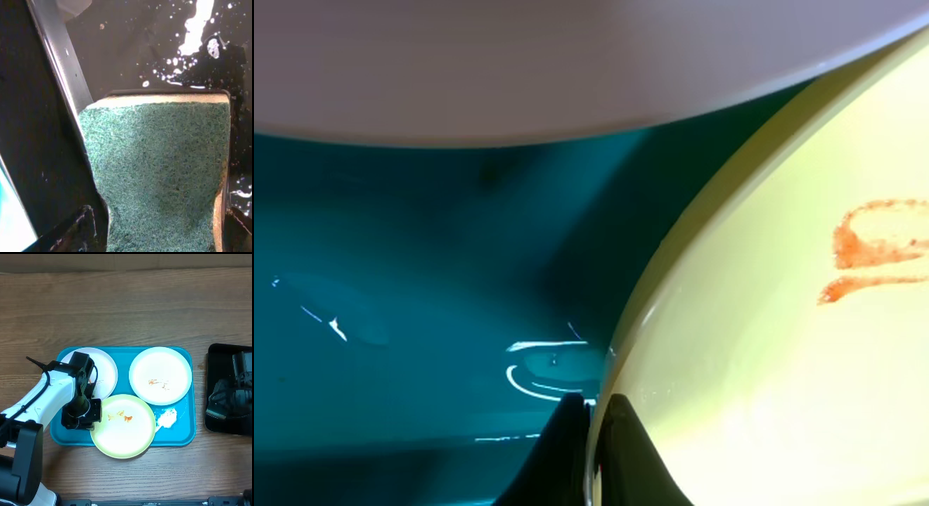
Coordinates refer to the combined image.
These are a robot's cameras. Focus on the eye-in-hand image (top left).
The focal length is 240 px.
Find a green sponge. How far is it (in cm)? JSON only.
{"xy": [160, 162], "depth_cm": 8.4}
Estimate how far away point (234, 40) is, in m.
0.10
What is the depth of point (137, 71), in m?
0.11
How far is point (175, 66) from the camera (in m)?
0.11
